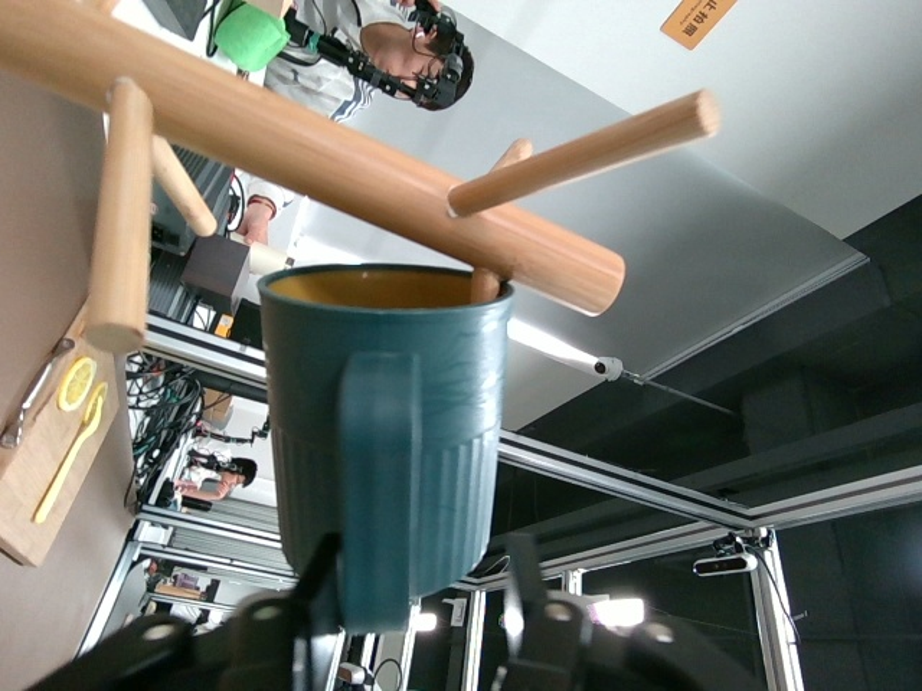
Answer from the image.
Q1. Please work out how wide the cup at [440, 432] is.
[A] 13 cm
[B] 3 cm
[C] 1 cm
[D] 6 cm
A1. [D]

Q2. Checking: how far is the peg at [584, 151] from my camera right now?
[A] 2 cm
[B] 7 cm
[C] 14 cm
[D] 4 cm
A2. [C]

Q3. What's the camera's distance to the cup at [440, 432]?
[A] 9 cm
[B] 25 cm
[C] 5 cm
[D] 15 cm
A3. [D]

